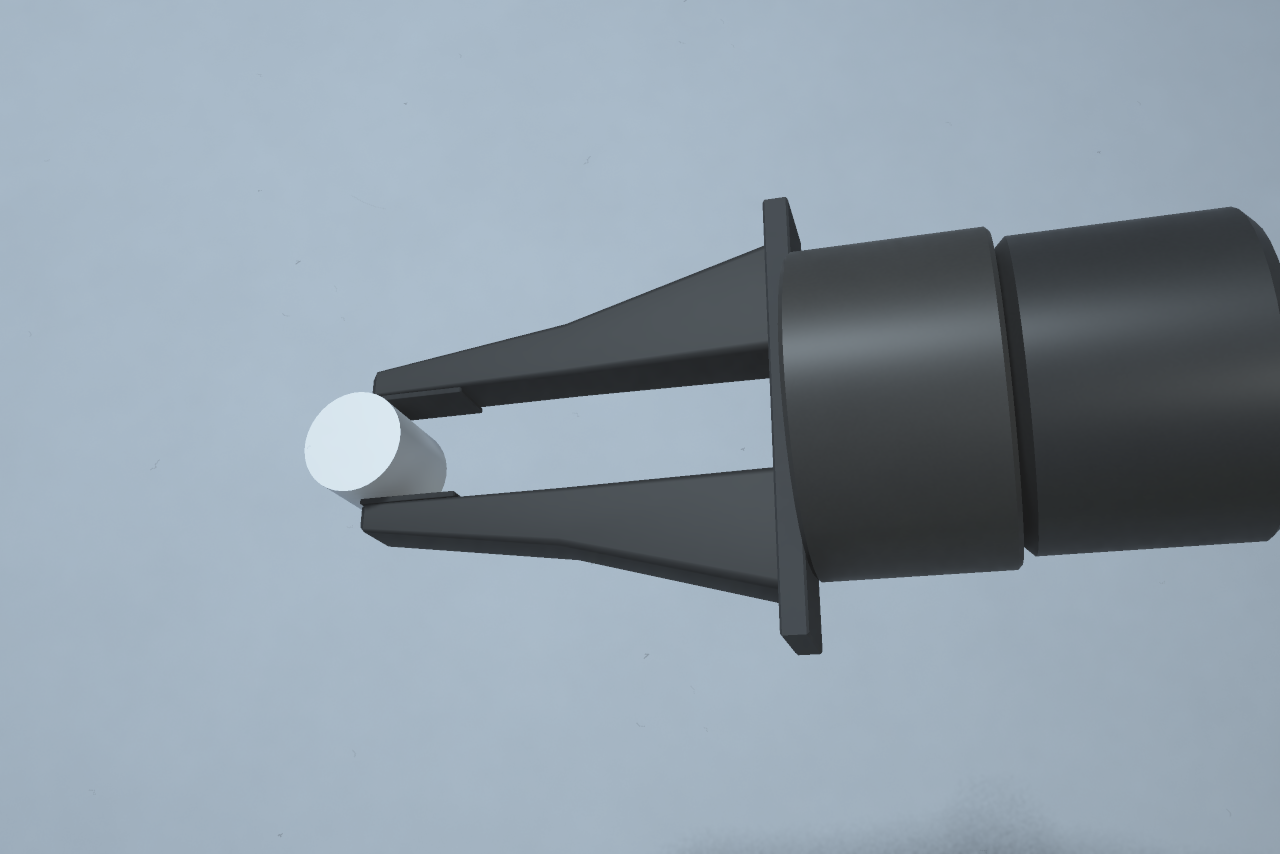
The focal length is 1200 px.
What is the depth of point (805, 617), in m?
0.24
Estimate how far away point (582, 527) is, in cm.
26.8
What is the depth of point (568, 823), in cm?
51.0
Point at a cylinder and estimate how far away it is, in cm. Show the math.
Pixel: (372, 451)
Edges: (318, 414), (416, 493)
Apparent size = sqrt((416 - 318)**2 + (493 - 414)**2) = 126 px
True size ~ 3.0 cm
Distance from the camera = focal length * true size / apparent size = 1200 * 3.0 / 126 = 28.6 cm
